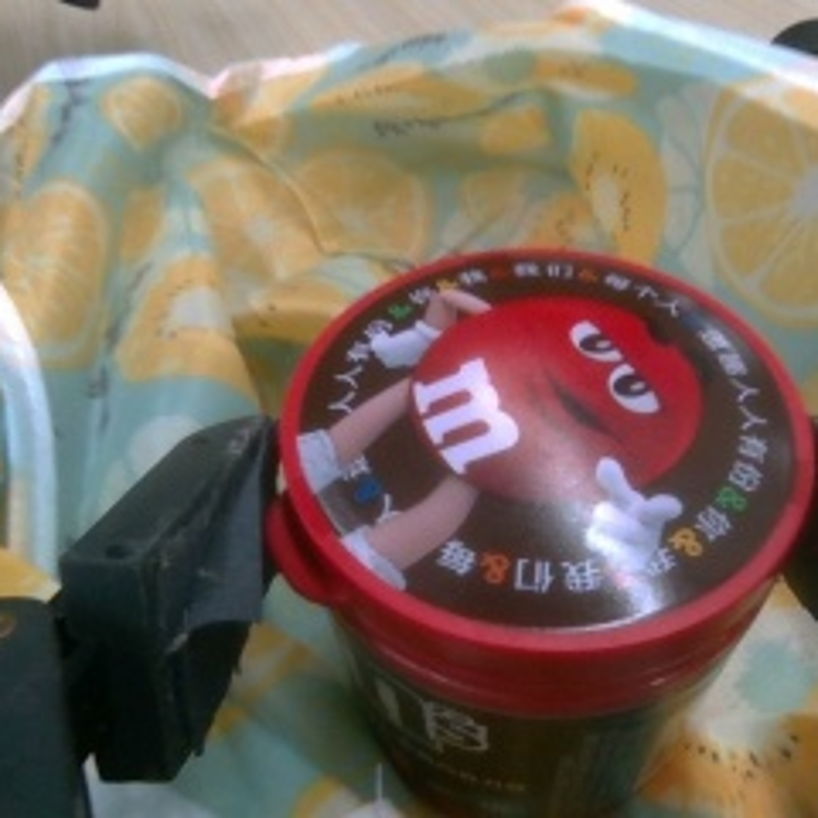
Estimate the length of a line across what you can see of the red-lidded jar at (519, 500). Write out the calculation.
Actual size ≈ 7.6 cm
Endpoints: (368, 717), (673, 282)
Apparent size = √((673 − 368)² + (717 − 282)²) = 531 px
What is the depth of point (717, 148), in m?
0.14
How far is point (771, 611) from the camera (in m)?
0.15
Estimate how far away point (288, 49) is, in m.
0.33
